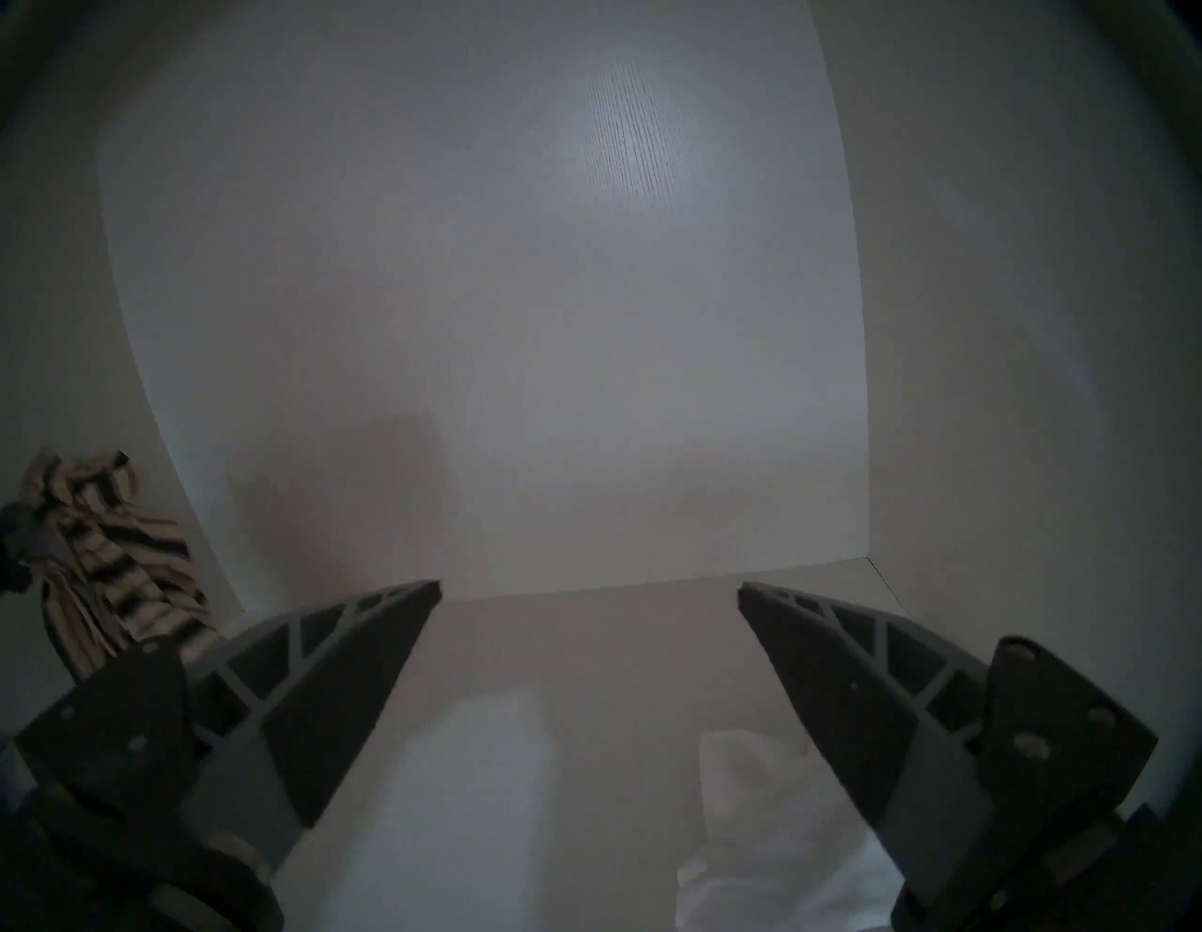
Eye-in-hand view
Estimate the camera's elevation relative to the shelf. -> 32.9 cm
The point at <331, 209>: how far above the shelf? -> 49.7 cm
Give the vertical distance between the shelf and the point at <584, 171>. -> 44.9 cm
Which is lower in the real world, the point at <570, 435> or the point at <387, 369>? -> the point at <570, 435>
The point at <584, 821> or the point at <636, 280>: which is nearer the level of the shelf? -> the point at <584, 821>
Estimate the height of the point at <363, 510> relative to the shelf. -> 14.9 cm
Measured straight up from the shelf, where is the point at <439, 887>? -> 0.0 cm
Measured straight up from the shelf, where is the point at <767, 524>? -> 5.9 cm
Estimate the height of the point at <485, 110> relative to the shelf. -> 53.2 cm
